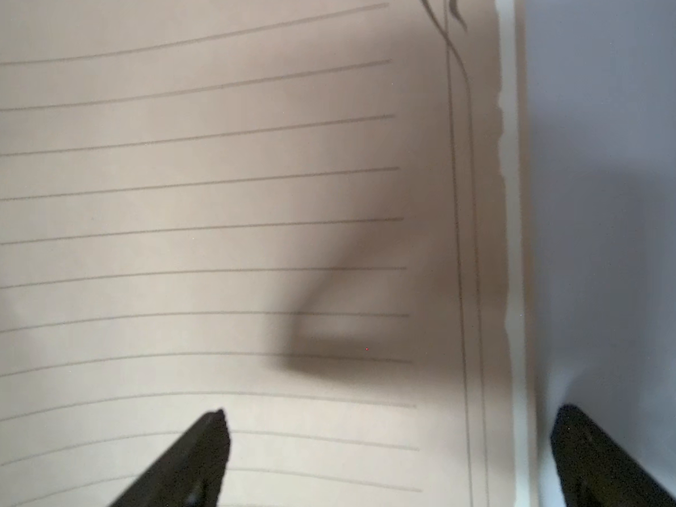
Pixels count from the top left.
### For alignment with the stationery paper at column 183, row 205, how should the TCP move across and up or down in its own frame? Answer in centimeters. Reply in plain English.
In the tool frame, pointing the fingers straight at the stationery paper at column 183, row 205 calls for a shift of 5.8cm left and 4.1cm up.

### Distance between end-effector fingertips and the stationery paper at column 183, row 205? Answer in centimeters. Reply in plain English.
Measured from the fingertips, the stationery paper at column 183, row 205 is 8.0cm away.

